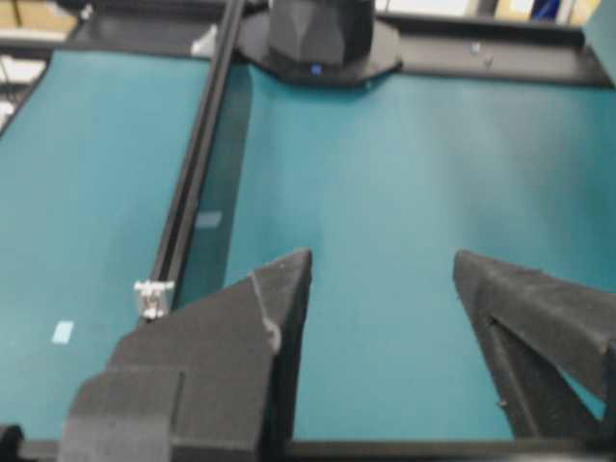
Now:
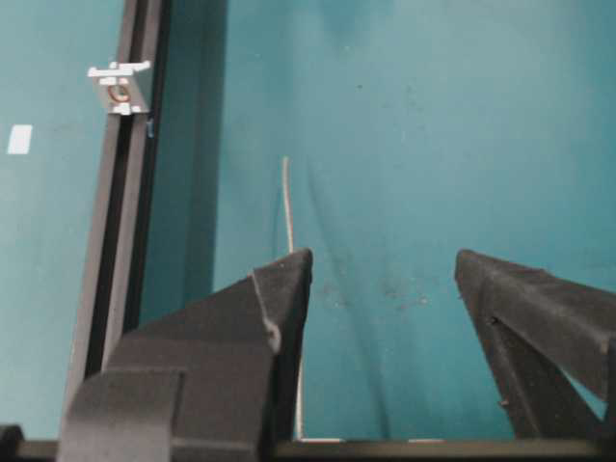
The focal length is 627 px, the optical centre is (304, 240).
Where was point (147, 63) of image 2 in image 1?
[172, 282]
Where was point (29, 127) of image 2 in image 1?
[71, 323]
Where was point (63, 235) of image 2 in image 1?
hidden
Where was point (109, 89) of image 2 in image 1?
[145, 297]
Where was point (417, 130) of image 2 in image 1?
[359, 346]
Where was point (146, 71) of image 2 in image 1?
[170, 288]
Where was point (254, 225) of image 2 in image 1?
hidden
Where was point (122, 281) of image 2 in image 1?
hidden
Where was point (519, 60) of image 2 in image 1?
[432, 304]
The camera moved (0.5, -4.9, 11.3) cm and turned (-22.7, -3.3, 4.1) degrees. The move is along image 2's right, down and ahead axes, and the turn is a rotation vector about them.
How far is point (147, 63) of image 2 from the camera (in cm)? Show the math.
Match in image 1: (172, 282)
Lens distortion: small
Corrected for the turn = (172, 282) rotated by (22.7, 3.3, -4.1) degrees = (198, 36)
Shift in x = 198 - 147 = 51 px
Pixels from centre = 198 - 304 = -106 px
Depth = (focal length * move right - pixels from centre * move ahead) / shift = (627 * 0.5 - (-106) * 11.3) / 51 = (313.5 - (-1197.8)) / 51 = 1511.3 / 51 = 29.6 cm
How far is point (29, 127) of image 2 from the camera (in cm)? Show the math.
Match in image 1: (71, 323)
Lens distortion: small
Corrected for the turn = (71, 323) rotated by (22.7, 3.3, -4.1) degrees = (105, 87)
Shift in x = 105 - 29 = 76 px
Pixels from centre = 105 - 304 = -199 px
Depth = (focal length * move right - pixels from centre * move ahead) / shift = (627 * 0.5 - (-199) * 11.3) / 76 = (313.5 - (-2248.7)) / 76 = 2562.2 / 76 = 33.7 cm
